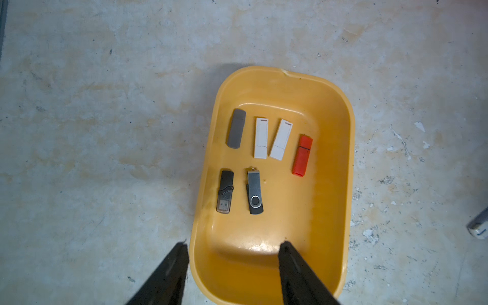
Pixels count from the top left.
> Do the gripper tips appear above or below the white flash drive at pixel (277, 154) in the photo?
below
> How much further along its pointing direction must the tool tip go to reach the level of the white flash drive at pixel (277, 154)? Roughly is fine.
approx. 16 centimeters
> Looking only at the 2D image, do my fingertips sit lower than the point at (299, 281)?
no
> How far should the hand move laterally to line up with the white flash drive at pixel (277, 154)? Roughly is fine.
right by 6 centimeters
